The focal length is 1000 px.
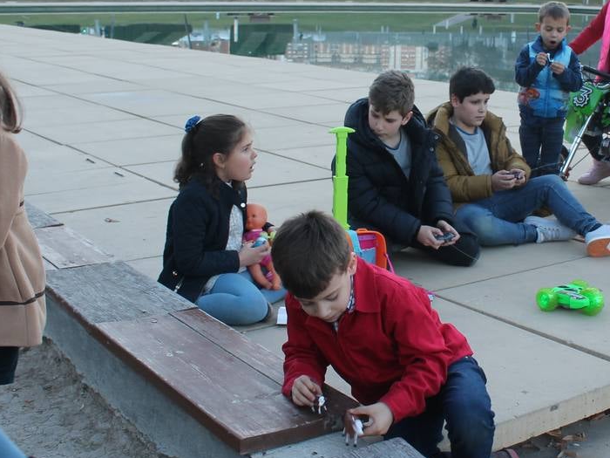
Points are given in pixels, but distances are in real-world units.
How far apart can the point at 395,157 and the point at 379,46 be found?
18.9m

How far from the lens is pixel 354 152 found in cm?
496

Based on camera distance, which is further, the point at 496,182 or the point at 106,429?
the point at 496,182

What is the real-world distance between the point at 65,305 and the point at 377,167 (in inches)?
62.6

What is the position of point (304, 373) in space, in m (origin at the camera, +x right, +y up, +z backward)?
(0.00, -0.44, -3.15)

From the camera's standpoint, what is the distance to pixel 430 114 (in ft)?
18.9

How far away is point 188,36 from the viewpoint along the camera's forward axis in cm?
2607

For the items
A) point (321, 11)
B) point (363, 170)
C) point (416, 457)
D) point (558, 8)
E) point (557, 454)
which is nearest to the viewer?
point (416, 457)

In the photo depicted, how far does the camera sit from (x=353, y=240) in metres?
4.25

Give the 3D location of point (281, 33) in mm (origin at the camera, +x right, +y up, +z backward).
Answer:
(-663, 5385, -27645)

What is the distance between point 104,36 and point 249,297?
21.8 metres

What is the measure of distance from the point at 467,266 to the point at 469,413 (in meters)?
2.31

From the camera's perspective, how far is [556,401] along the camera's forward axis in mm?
3396

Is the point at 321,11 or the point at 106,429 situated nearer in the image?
the point at 106,429

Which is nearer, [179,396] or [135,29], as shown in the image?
[179,396]

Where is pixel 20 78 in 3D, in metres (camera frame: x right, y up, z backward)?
(-3.77, 2.01, -13.77)

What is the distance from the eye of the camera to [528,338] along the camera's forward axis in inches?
160

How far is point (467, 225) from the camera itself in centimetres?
545

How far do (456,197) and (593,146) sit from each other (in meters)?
2.03

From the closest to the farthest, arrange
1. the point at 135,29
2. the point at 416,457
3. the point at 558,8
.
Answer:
1. the point at 416,457
2. the point at 558,8
3. the point at 135,29

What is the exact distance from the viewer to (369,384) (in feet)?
10.2

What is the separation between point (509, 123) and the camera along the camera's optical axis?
9.90 m

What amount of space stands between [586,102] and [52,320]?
3947 mm
